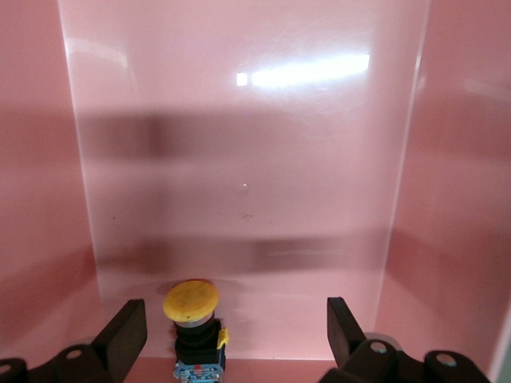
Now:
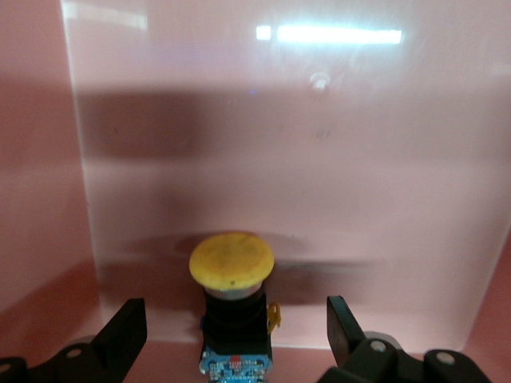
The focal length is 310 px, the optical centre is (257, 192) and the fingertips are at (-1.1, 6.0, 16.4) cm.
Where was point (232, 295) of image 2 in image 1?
[191, 324]
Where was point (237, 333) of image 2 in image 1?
[197, 349]
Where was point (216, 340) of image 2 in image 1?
[184, 355]
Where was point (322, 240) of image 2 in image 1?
[256, 283]
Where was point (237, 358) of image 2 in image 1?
[198, 367]
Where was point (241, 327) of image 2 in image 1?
[199, 345]
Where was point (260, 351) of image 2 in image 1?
[214, 361]
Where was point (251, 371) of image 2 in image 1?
[209, 375]
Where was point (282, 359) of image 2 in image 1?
[231, 367]
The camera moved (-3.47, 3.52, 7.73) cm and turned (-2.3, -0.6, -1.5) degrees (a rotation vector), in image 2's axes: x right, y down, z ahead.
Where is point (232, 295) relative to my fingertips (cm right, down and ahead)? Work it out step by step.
Match in image 1: (191, 324)
Lens distortion: small
Corrected for the turn = (191, 324) rotated by (2.3, 0.6, 1.5) degrees = (192, 308)
Disparity in x = 192 − 232 = -40 px
Pixels from centre = 192 − 257 = -65 px
Depth = (focal length × move right − pixels from centre × move ahead) / disparity = (310 × (-3.47) − (-65) × 7.73) / (-40) = (-1075.7 − (-502.45)) / (-40) = -573.25 / (-40) = 14.3 cm
Right of the camera = (x − centre x) × depth / focal length = (232 − 257) × 14.3 / 310 = -1.2 cm
Down from the camera = (y − centre y) × depth / focal length = (295 − 192) × 14.3 / 310 = 4.8 cm
From the fingertips = (right, down, depth) − fingertips = (-1.2, 4.8, 14.3) − (-1.1, 6.0, 16.4) = (-0.1, -1.2, -2.1) cm
Would closing now pinch that exact spot? maybe
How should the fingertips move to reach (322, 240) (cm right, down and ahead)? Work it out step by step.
Match in image 1: (256, 283)
Lens distortion: small
Corrected for the turn = (256, 283) rotated by (2.3, 0.6, 1.5) degrees = (257, 270)
Disparity in x = 257 − 322 = -65 px
Pixels from centre = 257 − 257 = 0 px
Depth = (focal length × move right − pixels from centre × move ahead) / disparity = (310 × (-3.47) − 0 × 7.73) / (-65) = (-1075.7 − 0) / (-65) = -1075.7 / (-65) = 16.5 cm
Right of the camera = (x − centre x) × depth / focal length = (322 − 257) × 16.5 / 310 = 3.5 cm
Down from the camera = (y − centre y) × depth / focal length = (240 − 192) × 16.5 / 310 = 2.6 cm
From the fingertips = (right, down, depth) − fingertips = (3.5, 2.6, 16.5) − (-1.1, 6.0, 16.4) = (4.6, -3.4, 0.1) cm
Would closing now pinch that exact spot? no
